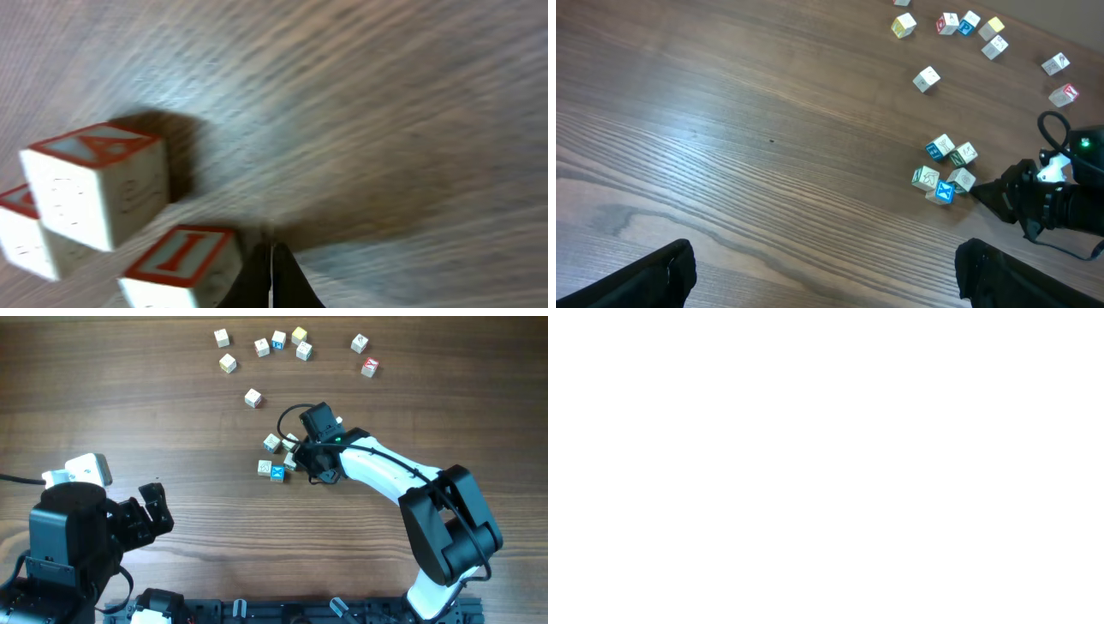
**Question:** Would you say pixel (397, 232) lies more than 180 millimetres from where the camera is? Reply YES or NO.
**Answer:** NO.

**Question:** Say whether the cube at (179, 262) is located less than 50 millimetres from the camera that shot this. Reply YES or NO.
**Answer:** NO.

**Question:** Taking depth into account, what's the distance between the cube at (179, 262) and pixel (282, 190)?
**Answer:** Around 43 millimetres.

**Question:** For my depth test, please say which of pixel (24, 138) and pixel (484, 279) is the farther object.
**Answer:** Pixel (24, 138).

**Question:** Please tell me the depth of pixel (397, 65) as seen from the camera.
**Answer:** Around 68 millimetres.

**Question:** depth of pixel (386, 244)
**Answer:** Around 87 millimetres.

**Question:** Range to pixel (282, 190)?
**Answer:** Around 92 millimetres.

